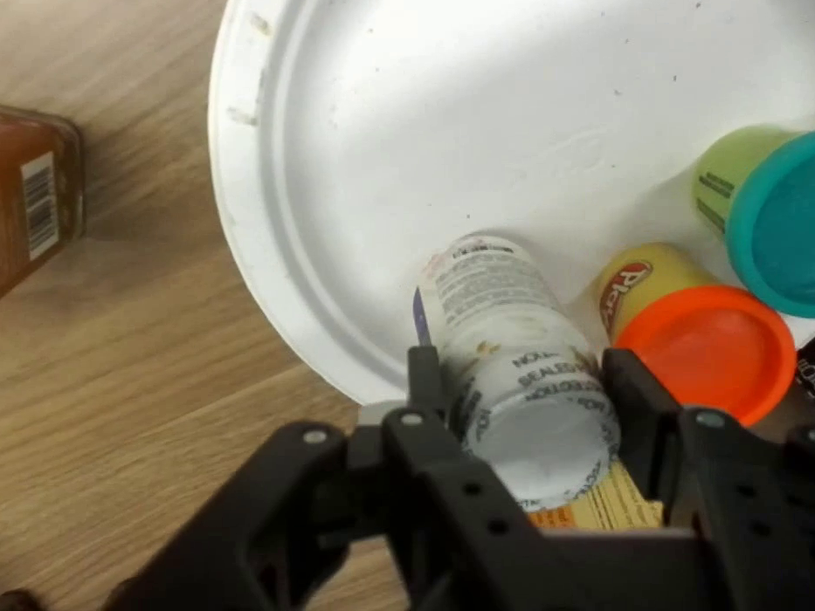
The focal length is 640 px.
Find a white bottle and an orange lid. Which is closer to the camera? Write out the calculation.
White bottle: pixel (533, 417), depth ≈ 14.7 cm
Orange lid: pixel (707, 337), depth ≈ 18.3 cm
Depths: 14.7 < 18.3
Closer to the camera: white bottle
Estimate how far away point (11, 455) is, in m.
0.276
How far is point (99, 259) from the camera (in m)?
0.233
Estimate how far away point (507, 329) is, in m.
0.161
